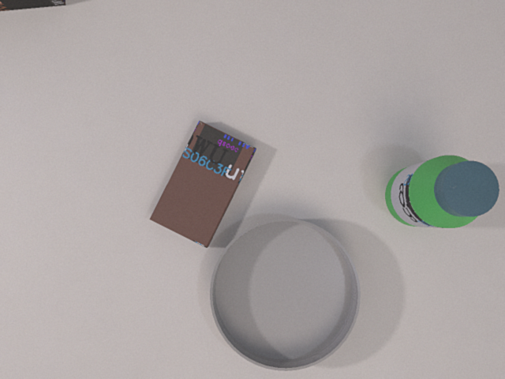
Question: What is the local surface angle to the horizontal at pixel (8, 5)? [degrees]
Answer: 90°

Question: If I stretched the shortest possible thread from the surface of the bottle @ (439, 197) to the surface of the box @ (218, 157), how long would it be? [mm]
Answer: 97 mm

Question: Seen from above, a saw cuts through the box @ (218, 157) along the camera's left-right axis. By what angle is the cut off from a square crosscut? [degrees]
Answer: 27°

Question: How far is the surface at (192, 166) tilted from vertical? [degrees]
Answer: 90°

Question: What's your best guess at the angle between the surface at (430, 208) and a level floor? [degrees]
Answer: 64°

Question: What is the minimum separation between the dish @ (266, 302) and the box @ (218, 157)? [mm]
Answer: 11 mm

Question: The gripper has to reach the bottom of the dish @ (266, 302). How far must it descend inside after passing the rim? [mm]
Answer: 17 mm

